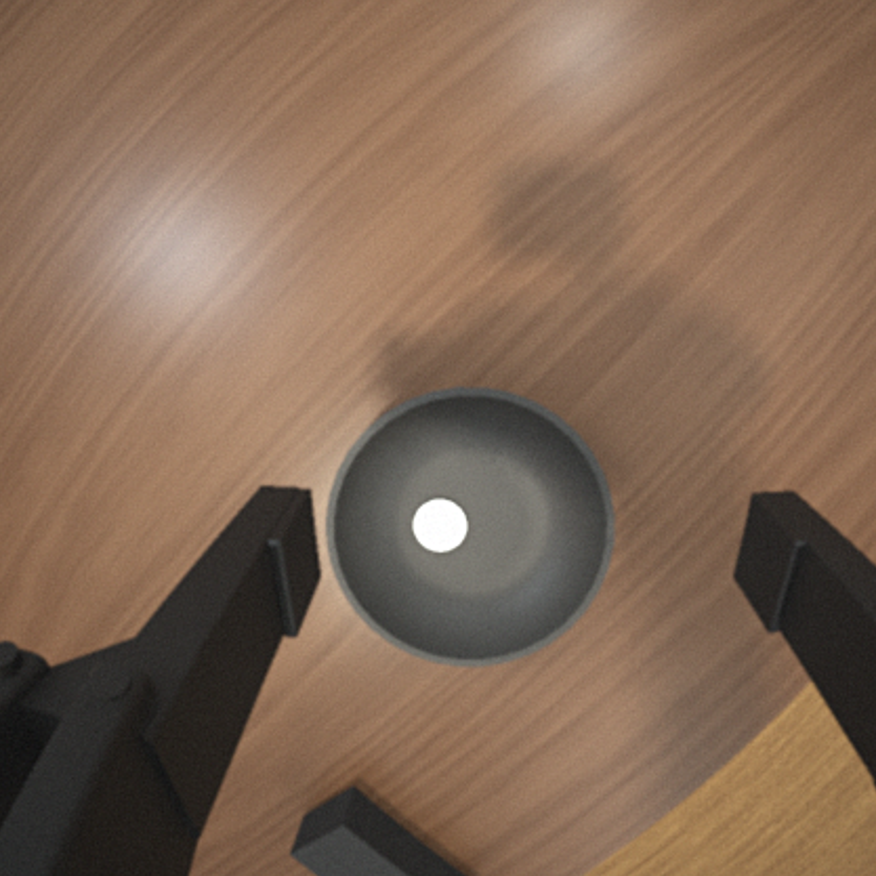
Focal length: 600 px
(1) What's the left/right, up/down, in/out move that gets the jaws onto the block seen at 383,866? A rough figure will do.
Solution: 2 inches left, 8 inches down, 2 inches forward
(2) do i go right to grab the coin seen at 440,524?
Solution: No
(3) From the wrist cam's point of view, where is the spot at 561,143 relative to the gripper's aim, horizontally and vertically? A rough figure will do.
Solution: 1 inch right, 3 inches up
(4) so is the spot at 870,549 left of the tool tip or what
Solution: No
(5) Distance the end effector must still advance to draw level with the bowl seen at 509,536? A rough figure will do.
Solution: 4 inches
